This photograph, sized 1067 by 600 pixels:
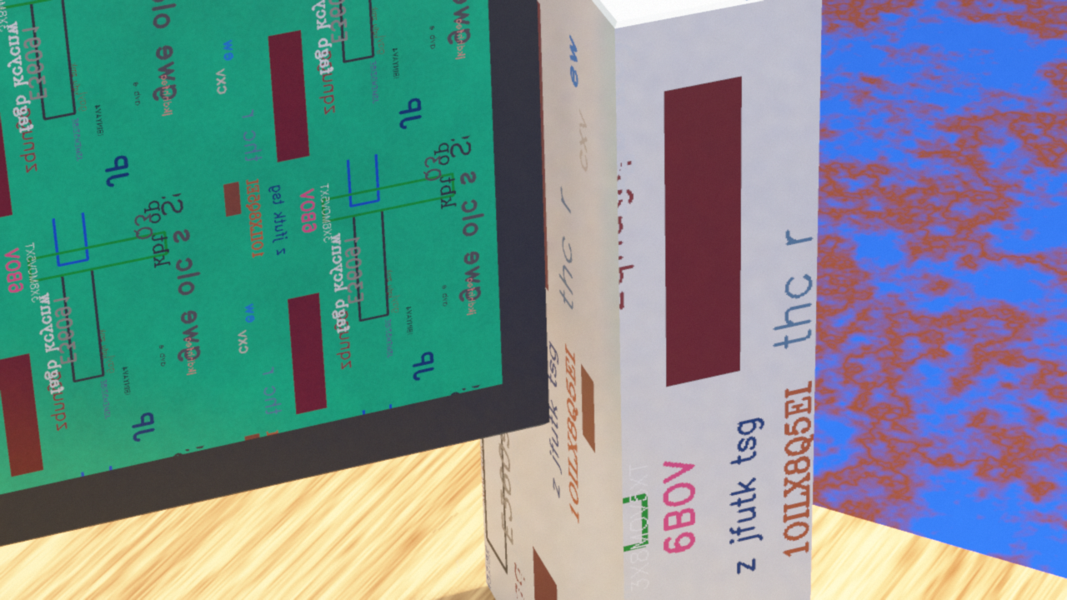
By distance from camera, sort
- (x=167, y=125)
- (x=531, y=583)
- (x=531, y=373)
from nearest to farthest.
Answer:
(x=167, y=125)
(x=531, y=373)
(x=531, y=583)

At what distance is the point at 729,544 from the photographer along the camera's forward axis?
662mm

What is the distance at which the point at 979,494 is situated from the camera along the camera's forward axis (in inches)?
91.99

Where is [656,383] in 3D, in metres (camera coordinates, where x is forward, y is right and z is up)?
(0.638, 0.022, -0.015)

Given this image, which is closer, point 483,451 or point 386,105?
point 386,105

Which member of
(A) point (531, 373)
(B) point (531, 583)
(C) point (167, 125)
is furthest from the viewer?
(B) point (531, 583)

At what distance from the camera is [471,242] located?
0.622 m

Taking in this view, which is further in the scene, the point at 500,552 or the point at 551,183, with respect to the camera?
the point at 500,552

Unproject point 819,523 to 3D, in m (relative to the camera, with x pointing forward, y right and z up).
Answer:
(0.775, 0.062, -0.049)

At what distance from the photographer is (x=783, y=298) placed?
25.10 inches

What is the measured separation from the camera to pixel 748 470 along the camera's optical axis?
2.148ft

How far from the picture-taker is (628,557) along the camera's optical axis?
0.656 m

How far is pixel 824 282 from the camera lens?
2.566 metres

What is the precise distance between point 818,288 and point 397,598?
5.972ft

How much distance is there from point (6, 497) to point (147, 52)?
0.286 ft

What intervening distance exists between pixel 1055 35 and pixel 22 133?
236.2cm

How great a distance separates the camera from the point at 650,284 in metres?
0.626

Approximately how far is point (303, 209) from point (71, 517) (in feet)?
0.229

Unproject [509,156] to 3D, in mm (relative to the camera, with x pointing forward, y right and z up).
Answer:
(616, -4, 25)

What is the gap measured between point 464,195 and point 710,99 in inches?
1.81

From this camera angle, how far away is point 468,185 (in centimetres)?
61.6

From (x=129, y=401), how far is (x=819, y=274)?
1.982 m
